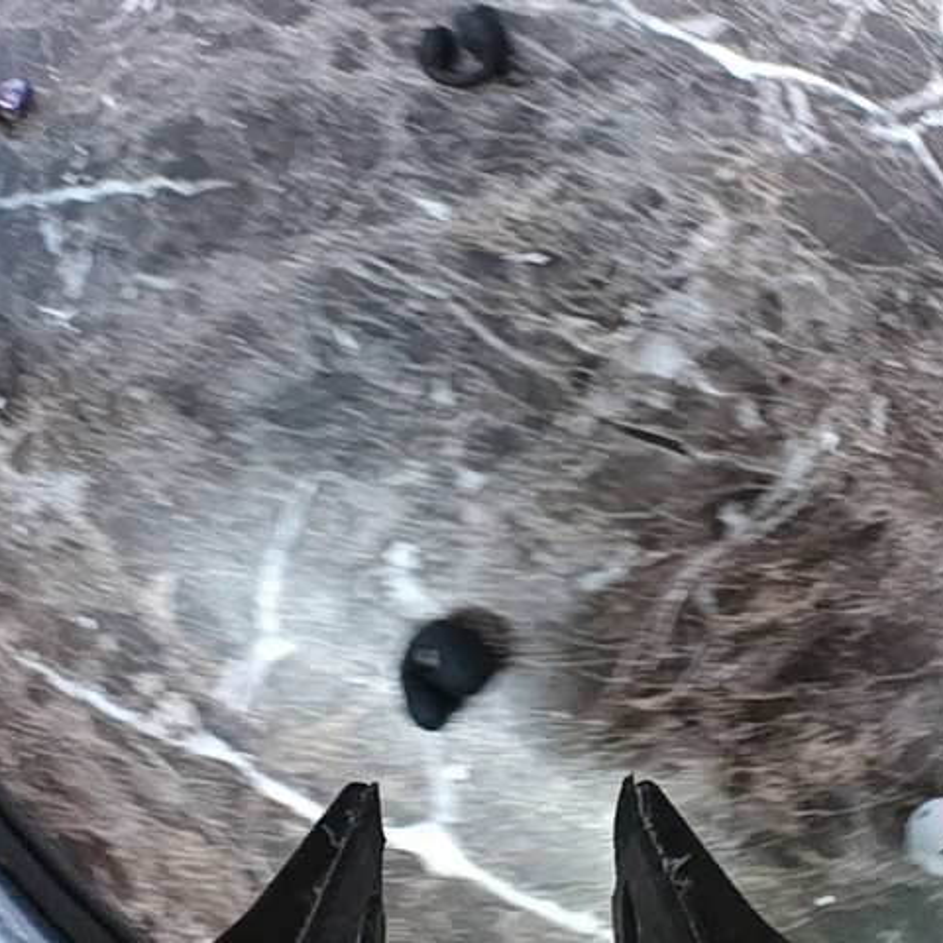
1. How far is the tiny black earbud seen at column 478, row 34 beyond where the jaws currently end, along the gripper axis, in millimeters?
Around 124 mm.
2. Give the lateral move that would center the gripper on the tiny black earbud seen at column 478, row 34. [millimeters]
Left 5 mm.
3. In the gripper's frame of reference, is the tiny black earbud seen at column 478, row 34 up or down from the jaws' axis, and how much, in millimeters?
Up 126 mm.
